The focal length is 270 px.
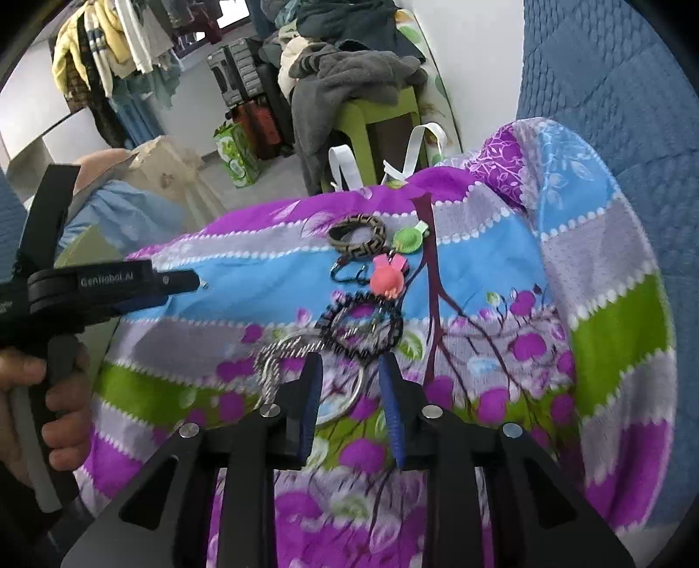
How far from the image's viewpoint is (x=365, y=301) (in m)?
0.193

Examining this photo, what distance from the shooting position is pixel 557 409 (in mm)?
114

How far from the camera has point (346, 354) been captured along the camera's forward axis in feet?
0.561

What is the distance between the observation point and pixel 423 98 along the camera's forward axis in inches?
22.03

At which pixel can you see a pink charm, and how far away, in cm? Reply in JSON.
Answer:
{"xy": [386, 276], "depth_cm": 19.2}

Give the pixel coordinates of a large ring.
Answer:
(284,354)

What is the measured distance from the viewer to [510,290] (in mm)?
169

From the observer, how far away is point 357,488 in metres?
0.116

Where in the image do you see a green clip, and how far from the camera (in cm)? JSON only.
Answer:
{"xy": [408, 239], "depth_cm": 21.7}

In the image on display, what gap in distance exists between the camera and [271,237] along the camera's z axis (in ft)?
0.833

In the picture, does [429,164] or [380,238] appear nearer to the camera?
[380,238]

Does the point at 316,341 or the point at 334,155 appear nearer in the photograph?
the point at 316,341

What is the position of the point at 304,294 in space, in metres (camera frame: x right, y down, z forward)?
(-0.034, 0.003, 0.209)

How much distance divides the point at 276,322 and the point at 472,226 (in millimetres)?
178

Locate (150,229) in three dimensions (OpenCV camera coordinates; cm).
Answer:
(-49.3, -15.4, 52.2)

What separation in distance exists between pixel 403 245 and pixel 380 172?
483mm

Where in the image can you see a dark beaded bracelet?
[365, 326]

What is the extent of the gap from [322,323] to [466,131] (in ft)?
2.055

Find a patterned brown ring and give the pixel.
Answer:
[358, 236]

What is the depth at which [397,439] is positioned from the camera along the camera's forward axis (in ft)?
0.244

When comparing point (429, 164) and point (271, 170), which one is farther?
point (271, 170)

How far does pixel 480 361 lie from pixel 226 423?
170mm
